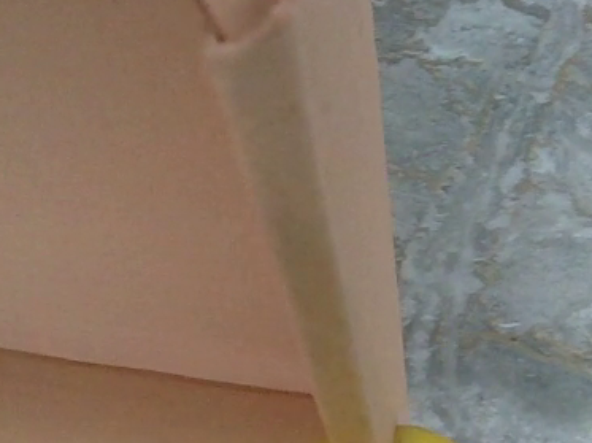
Query: How far is the surface at (149, 86) from me, looking through this camera? Reply in plain English.
Result: Approximately 10.4 cm.
Query: I'd like the distance from the camera to the surface at (511, 197). Reply in plain English.
Result: I'd estimate 29.1 cm.
Query: How far is the surface at (53, 80) away from the surface at (476, 439)? Reply in plain English.
Result: roughly 25.6 cm
Query: Depth reading at the surface at (81, 343)? Reply in plain English.
Result: I'd say 15.3 cm.
Query: How far does the surface at (526, 69) sit from the surface at (81, 343)? Reply in plain English.
Result: Estimated: 23.7 cm.
Query: Could you estimate how far the surface at (53, 80) is from the camera? Reply in plain English.
Result: The depth is 10.8 cm.
Query: Which one is more distant from the lens: the surface at (8, 399) or the surface at (526, 69)? Reply in plain English.
Result: My answer is the surface at (526, 69).
